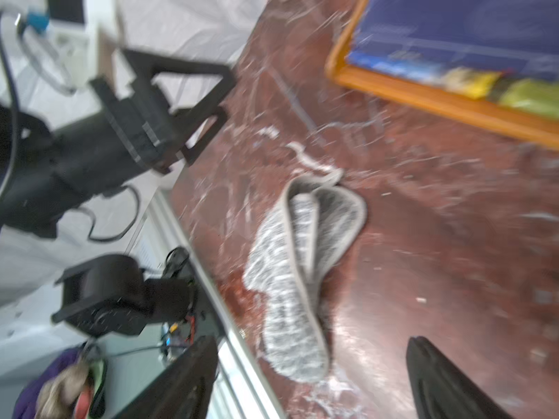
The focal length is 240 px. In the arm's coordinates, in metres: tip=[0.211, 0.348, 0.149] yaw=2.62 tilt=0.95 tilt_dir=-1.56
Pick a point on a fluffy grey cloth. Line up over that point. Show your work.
Fluffy grey cloth: at (314, 221)
Where the gripper would land: (407, 318)
Gap right in the image ≈ -0.066 m
Gap up in the image ≈ 0.081 m
Image right, in the arm's axes = (cos(yaw), sin(yaw)) = (cos(2.62), sin(2.62)) = (-0.867, 0.498)
Image up, in the arm's axes = (-sin(yaw), cos(yaw)) = (-0.498, -0.867)
Move = gap right · image right + gap up · image up = -0.066 · (-0.867, 0.498) + 0.081 · (-0.498, -0.867) = (0.017, -0.103) m
New position = tip + move = (0.211, 0.348) + (0.017, -0.103) = (0.228, 0.245) m
Distance to move = √(0.017² + (-0.103)²) = 0.104 m
Already lined up (within 0.02 m)? 0.104 ≥ 0.02, so no
